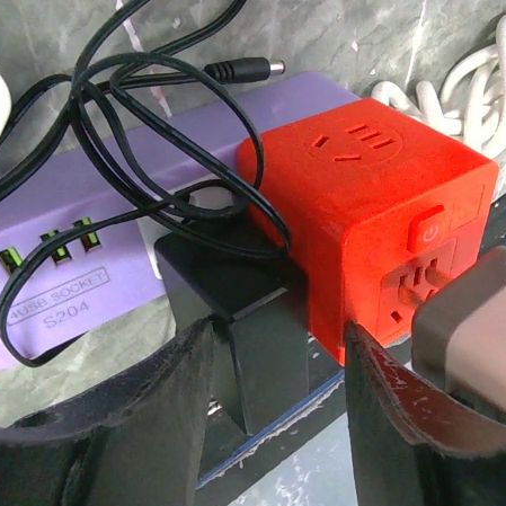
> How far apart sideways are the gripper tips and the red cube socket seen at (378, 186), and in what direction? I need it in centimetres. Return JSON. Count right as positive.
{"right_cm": 2.8}
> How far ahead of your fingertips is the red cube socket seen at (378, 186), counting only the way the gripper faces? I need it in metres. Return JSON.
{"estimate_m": 0.023}
